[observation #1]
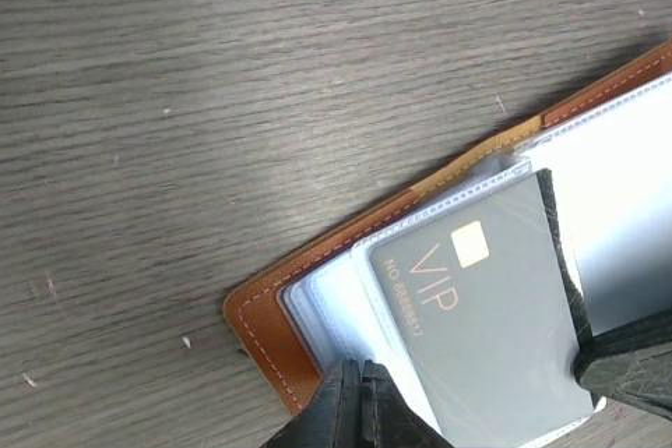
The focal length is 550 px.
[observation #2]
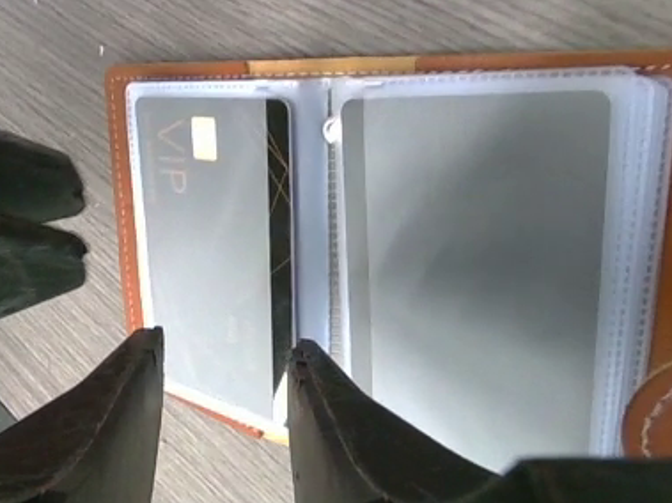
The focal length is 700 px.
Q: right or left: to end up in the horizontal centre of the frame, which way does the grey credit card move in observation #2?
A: Right.
